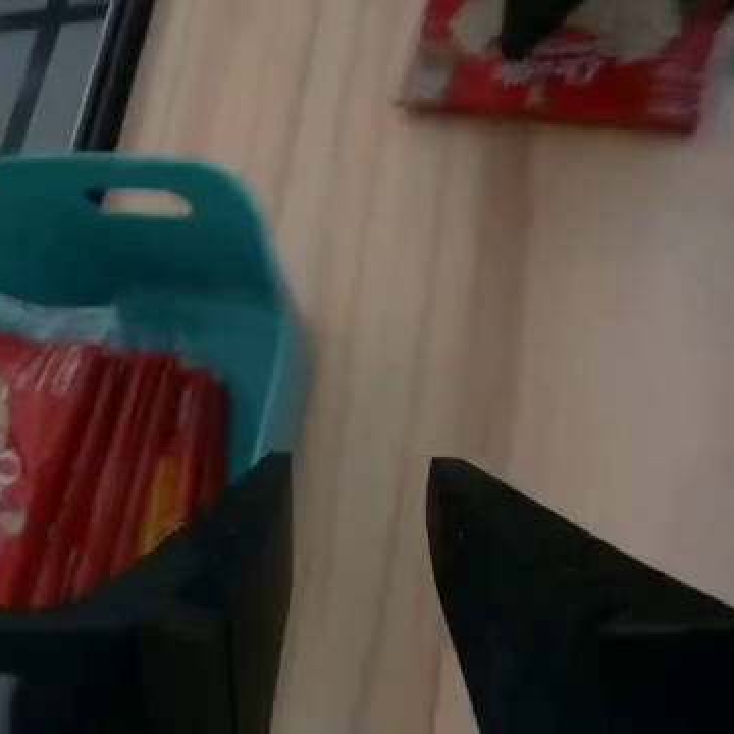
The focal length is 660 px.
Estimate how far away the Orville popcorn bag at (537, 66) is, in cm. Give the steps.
Physical size: about 15.7 cm
Opposite edges: (410, 66), (710, 66)
Size in the image = 710 - 410 = 300 px
Depth = focal length * physical size / size in the image = 660 * 15.7 / 300 = 34.5 cm
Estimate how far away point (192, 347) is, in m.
0.375
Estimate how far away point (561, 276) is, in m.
0.329
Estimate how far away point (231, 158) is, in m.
0.408
